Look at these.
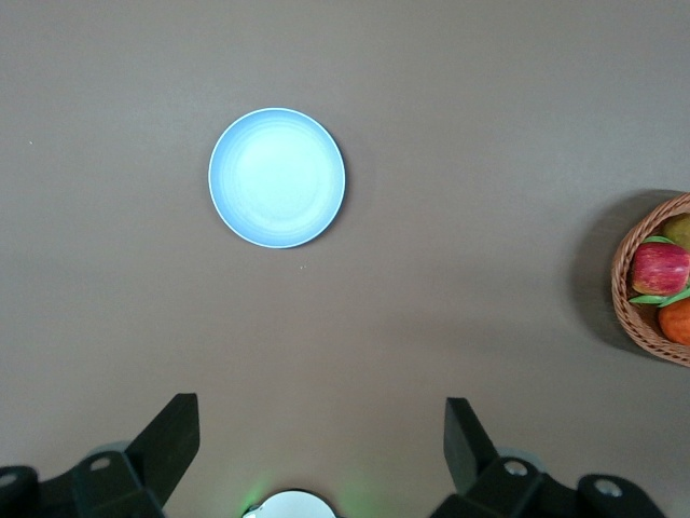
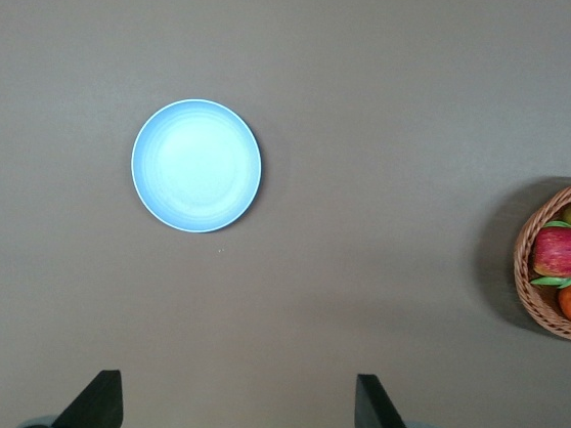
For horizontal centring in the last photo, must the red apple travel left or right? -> Left
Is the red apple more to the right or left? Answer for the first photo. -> Right
